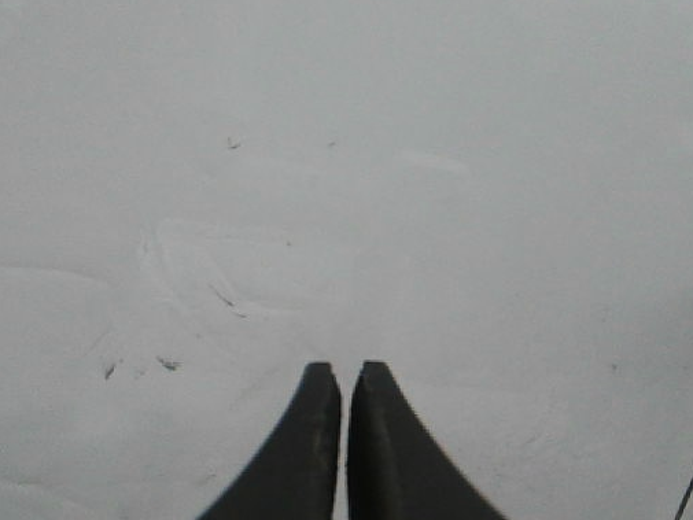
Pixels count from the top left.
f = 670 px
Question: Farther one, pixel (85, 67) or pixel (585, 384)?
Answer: pixel (585, 384)

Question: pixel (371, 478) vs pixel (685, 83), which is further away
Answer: pixel (685, 83)

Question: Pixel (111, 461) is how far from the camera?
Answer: 22 cm

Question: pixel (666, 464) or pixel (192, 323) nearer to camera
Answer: pixel (192, 323)

